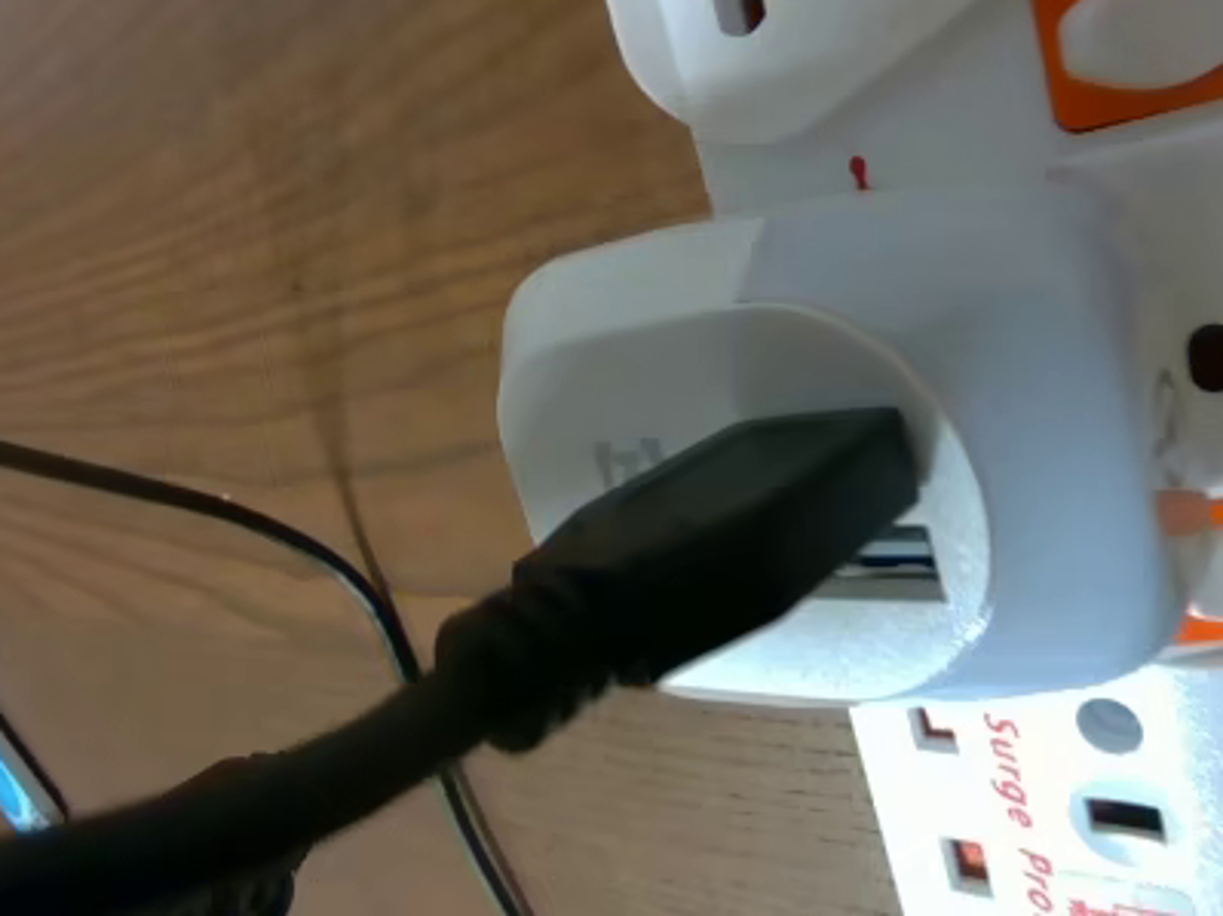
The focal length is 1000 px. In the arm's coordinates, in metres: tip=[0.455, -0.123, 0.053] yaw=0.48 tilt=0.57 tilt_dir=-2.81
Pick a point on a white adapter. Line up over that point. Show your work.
White adapter: pixel (939, 301)
Going straight down, the gripper lands at: (979, 559)
Offset right in the image ~ 0.015 m (as if seen from straight overhead; perspective puts the point's pixel left of the landing spot)
Offset up in the image ~ 0.050 m
Image right, in the arm's axes = (cos(yaw), sin(yaw)) = (cos(0.48), sin(0.48)) = (0.887, 0.462)
Image up, in the arm's axes = (-sin(yaw), cos(yaw)) = (-0.462, 0.887)
Move = offset right * image right + offset up * image up = 0.015 * (0.887, 0.462) + 0.050 * (-0.462, 0.887) = (-0.010, 0.051) m
Goal = tip + move = (0.455, -0.123) + (-0.010, 0.051) = (0.445, -0.072) m
Length of the move = sqrt((-0.010)**2 + 0.051**2) = 0.052 m
Lined up to begin with (within 0.02 m)? 0.052 >= 0.02, so no
